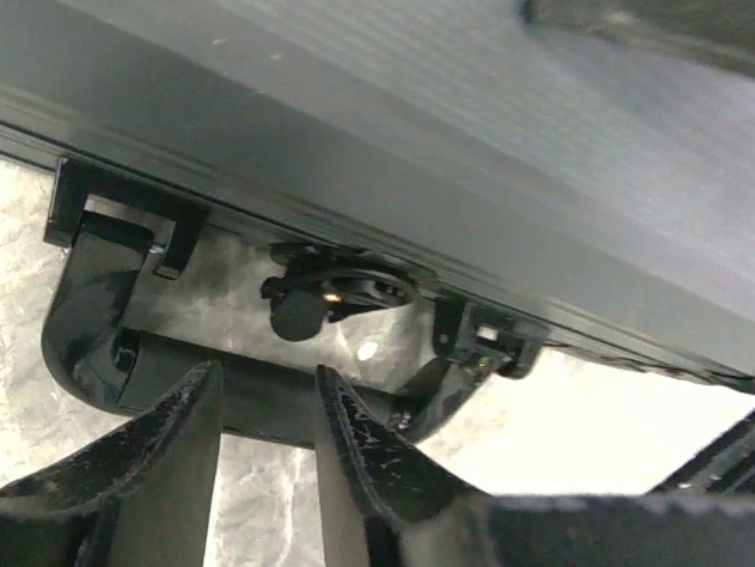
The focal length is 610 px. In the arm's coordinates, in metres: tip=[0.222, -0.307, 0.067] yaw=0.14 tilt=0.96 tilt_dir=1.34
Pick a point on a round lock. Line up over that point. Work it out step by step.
Round lock: pixel (298, 315)
Spot straight below the gripper: (198, 357)
Gap right in the picture ≈ 0.017 m
Gap up in the picture ≈ 0.015 m
Picture right, in the arm's axes = (cos(yaw), sin(yaw)) = (cos(0.14), sin(0.14)) = (0.990, 0.140)
Picture up, in the arm's axes = (-sin(yaw), cos(yaw)) = (-0.140, 0.990)
Move = gap right × picture right + gap up × picture up = 0.017 × (0.990, 0.140) + 0.015 × (-0.140, 0.990) = (0.015, 0.017) m
New position = tip + move = (0.222, -0.307) + (0.015, 0.017) = (0.237, -0.290) m
Length of the move = √(0.015² + 0.017²) = 0.023 m
Lined up already (within 0.02 m)? 0.023 ≥ 0.02, so no
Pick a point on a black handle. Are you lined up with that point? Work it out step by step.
Black handle: pixel (85, 345)
Spot straight below the gripper: (198, 357)
Gap right in the picture ≈ -0.038 m
Gap up in the picture ≈ 0.007 m
Picture right, in the arm's axes = (cos(yaw), sin(yaw)) = (cos(0.14), sin(0.14)) = (0.990, 0.140)
Picture up, in the arm's axes = (-sin(yaw), cos(yaw)) = (-0.140, 0.990)
Move = gap right × picture right + gap up × picture up = -0.038 × (0.990, 0.140) + 0.007 × (-0.140, 0.990) = (-0.039, 0.002) m
New position = tip + move = (0.222, -0.307) + (-0.039, 0.002) = (0.183, -0.305) m
Length of the move = √((-0.039)² + 0.002²) = 0.039 m
Lined up (within 0.02 m)? 0.039 ≥ 0.02, so no
